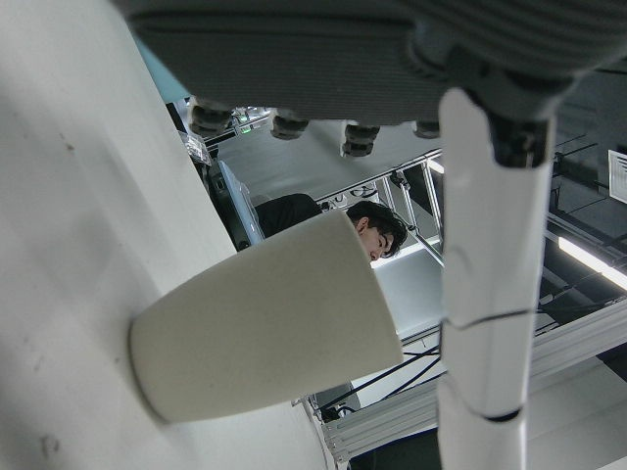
- Given point column 463, row 134 and point column 524, row 299, return the one farther from the camera. Answer in a sentence.
- Point column 524, row 299 is further away.
- Let me know the depth of point column 513, row 446. Use millimetres. Tell me briefly.
- 197 mm from the camera.
- From this vantage point, how far off is point column 497, row 150, in millimetres? Answer in a sentence.
- I'd estimate 125 mm.
- distance from camera to point column 520, row 151, in millimetres? Tell me briefly.
- 124 mm.
- How far from point column 463, row 134 is point column 520, row 151, in millimetres? Tell me briefly.
- roughly 16 mm
- What is the distance between the camera and point column 57, row 57, in millimetres? Tell me briefly.
- Roughly 245 mm from the viewpoint.
- Quick one: depth of point column 134, row 205, in millimetres? Answer in a sentence.
- The camera is 274 mm from point column 134, row 205.
- From point column 134, row 205, how far is point column 57, row 57, in millimetres? Answer in a sentence.
- That's roughly 89 mm.
